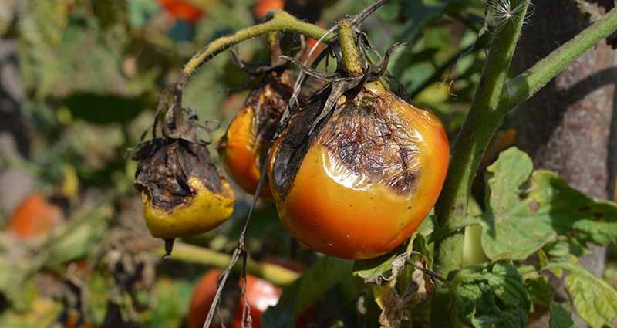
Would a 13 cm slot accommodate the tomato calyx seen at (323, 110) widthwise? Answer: Yes.
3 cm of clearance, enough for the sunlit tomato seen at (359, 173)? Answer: No.
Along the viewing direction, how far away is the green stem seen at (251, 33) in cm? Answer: 48.1 cm.
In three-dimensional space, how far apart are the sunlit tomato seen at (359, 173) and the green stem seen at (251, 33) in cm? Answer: 7.5 cm.
